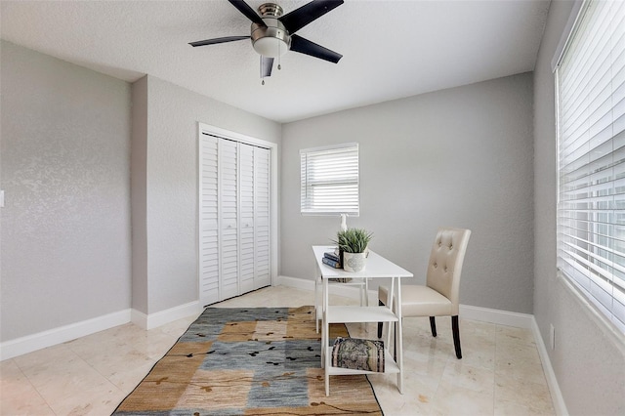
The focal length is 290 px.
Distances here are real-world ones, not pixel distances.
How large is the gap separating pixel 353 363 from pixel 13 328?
2.61m

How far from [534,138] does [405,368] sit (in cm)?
226

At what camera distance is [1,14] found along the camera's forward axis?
1919 millimetres

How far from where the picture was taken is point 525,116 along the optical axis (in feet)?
8.80

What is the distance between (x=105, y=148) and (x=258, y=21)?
78.6 inches

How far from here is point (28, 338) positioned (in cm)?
232

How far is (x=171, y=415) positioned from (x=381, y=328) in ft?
5.48

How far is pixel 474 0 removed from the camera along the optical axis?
70.6 inches

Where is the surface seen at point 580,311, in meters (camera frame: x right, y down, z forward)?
(1.15, 0.44, 1.25)

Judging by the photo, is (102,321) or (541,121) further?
(102,321)

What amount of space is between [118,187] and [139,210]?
303mm

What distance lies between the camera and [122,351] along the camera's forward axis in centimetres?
233

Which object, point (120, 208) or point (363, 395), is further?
point (120, 208)

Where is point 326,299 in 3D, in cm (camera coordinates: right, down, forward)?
(9, 57, 181)

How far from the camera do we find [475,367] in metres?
2.05

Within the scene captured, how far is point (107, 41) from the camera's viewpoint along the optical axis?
2230 millimetres

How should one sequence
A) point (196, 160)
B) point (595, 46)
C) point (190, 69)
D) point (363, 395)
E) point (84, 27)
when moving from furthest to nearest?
point (196, 160) > point (190, 69) > point (84, 27) > point (363, 395) > point (595, 46)

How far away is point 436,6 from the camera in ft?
6.04

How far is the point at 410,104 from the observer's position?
3279 millimetres

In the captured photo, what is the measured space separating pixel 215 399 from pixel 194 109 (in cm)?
275

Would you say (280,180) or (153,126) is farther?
(280,180)

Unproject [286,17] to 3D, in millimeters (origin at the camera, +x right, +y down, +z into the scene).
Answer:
(-154, -1134, 1733)

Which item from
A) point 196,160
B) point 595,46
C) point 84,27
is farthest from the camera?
point 196,160
